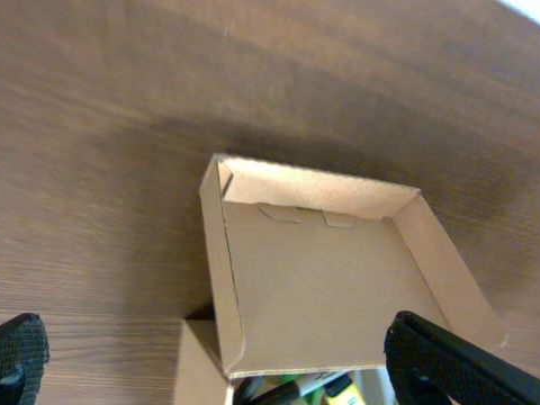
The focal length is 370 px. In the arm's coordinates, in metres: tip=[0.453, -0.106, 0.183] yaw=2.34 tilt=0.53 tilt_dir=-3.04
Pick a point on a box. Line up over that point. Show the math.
Box: at (332, 253)
Spot straight below the gripper: (133, 235)
Gap right in the picture ≈ 0.149 m
Gap up in the picture ≈ -0.015 m
Picture right, in the arm's axes = (cos(yaw), sin(yaw)) = (cos(2.34), sin(2.34)) = (-0.696, 0.718)
Picture up, in the arm's axes = (-sin(yaw), cos(yaw)) = (-0.718, -0.696)
Move = gap right × picture right + gap up × picture up = 0.149 × (-0.696, 0.718) + (-0.015) × (-0.718, -0.696) = (-0.093, 0.117) m
Target = tip + move = (0.453, -0.106) + (-0.093, 0.117) = (0.360, 0.011) m
Length of the move = √((-0.093)² + 0.117²) = 0.149 m
Lined up already (within 0.02 m)? 0.149 ≥ 0.02, so no
